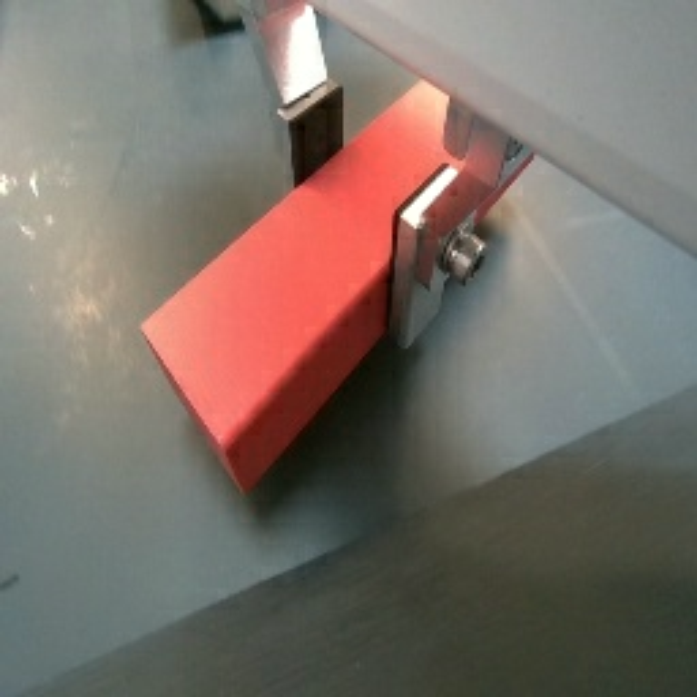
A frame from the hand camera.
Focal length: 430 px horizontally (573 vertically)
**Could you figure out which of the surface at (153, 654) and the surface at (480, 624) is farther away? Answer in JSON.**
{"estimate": "surface at (153, 654)"}

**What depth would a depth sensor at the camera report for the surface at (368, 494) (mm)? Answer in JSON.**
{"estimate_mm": 133}

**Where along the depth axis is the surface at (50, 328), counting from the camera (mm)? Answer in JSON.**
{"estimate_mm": 165}

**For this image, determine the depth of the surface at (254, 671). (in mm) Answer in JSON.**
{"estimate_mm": 86}

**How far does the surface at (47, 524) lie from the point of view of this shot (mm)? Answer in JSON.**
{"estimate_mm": 131}

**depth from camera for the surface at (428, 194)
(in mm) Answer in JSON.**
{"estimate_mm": 115}

